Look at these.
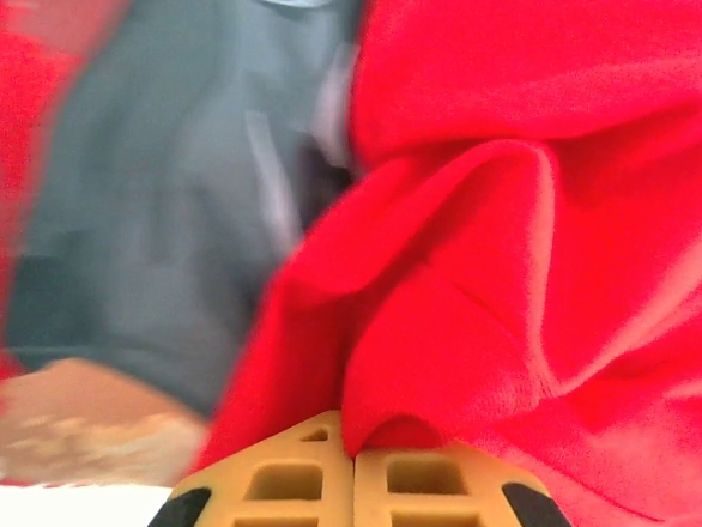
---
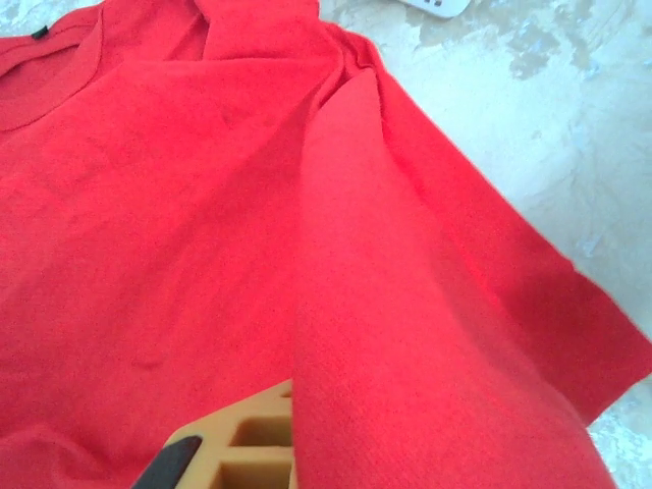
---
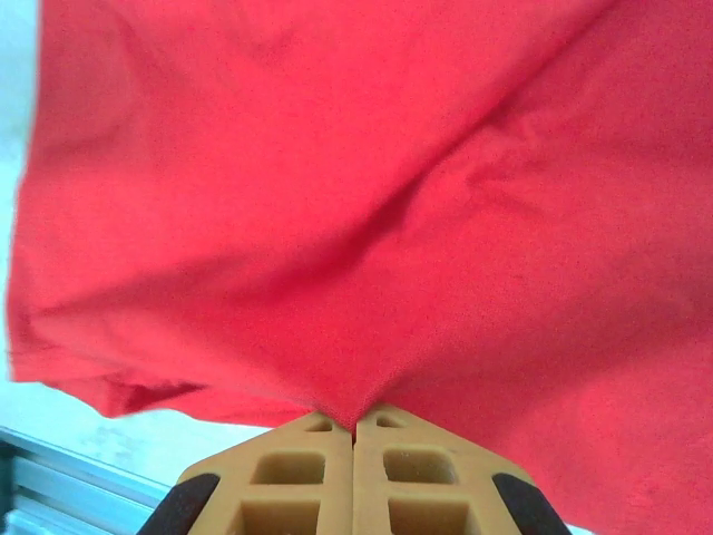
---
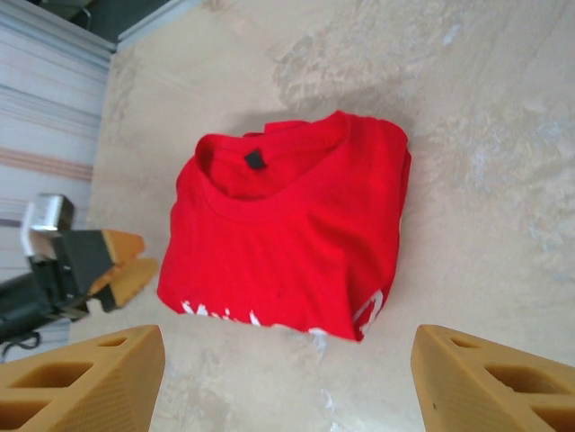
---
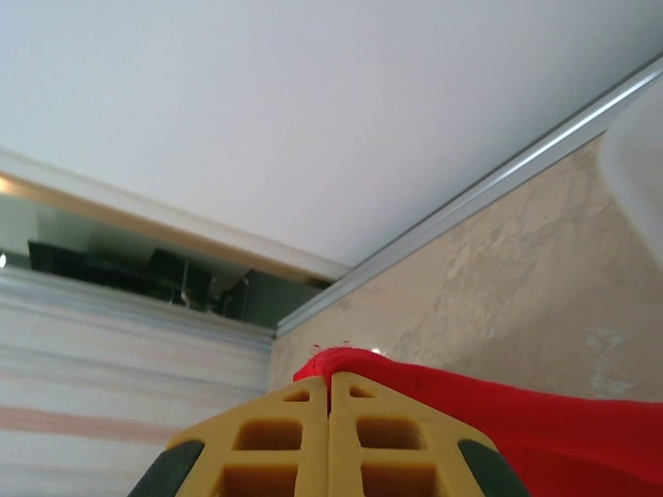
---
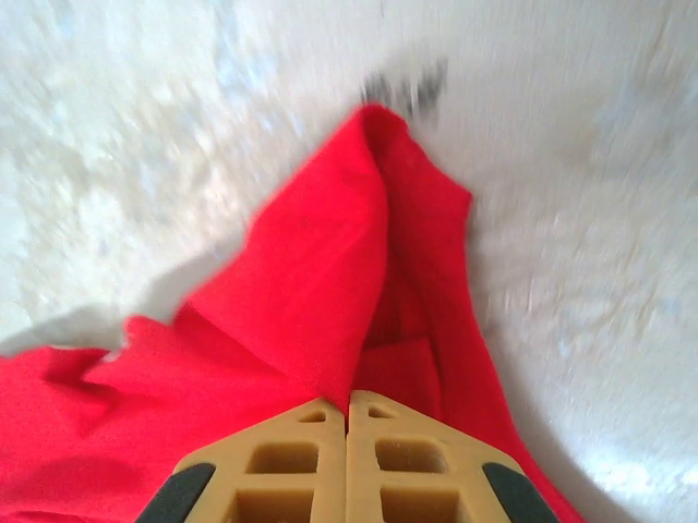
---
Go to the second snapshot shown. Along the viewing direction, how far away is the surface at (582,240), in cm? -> 28 cm.
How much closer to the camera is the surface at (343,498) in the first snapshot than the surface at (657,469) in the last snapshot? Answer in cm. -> 6 cm.
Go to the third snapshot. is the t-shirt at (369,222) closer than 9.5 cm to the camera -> Nope.
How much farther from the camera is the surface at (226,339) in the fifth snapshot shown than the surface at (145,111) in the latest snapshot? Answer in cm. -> 78 cm.
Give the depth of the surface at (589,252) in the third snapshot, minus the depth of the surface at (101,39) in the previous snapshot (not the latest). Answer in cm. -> -28 cm.
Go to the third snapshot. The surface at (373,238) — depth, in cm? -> 21 cm.
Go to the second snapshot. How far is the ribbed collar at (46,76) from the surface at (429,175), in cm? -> 34 cm.
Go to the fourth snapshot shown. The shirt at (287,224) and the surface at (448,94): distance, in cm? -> 15 cm.
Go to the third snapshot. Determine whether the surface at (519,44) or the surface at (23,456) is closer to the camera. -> The surface at (519,44).
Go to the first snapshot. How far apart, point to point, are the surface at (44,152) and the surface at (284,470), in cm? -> 8 cm.
